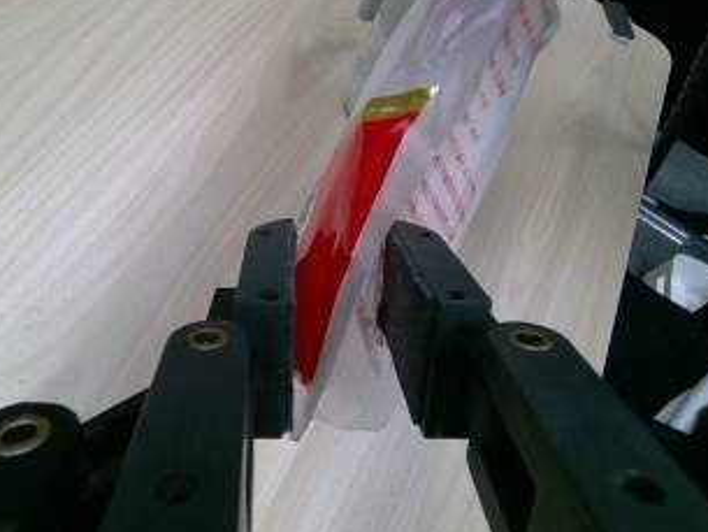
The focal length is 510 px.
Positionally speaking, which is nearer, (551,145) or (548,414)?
(548,414)

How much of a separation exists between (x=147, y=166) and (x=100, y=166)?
24 millimetres

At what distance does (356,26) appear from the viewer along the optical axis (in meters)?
0.36

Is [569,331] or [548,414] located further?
[569,331]

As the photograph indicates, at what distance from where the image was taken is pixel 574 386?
0.07 m

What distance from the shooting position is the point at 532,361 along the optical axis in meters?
0.07

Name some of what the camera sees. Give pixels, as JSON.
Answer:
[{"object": "pouch", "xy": [418, 138]}]

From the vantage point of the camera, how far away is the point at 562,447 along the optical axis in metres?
0.06

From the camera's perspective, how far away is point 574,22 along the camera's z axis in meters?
0.46

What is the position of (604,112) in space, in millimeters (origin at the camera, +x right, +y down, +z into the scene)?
(195, -120, 414)

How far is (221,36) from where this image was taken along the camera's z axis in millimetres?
320

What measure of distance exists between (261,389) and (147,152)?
0.22m

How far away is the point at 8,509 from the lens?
0.05m

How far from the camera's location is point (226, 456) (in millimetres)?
54

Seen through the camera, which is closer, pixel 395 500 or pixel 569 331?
pixel 395 500

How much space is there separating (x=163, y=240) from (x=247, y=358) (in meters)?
0.20

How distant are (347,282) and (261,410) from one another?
0.03m

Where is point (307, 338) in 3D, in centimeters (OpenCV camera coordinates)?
(-1.0, 1.5, 10.3)
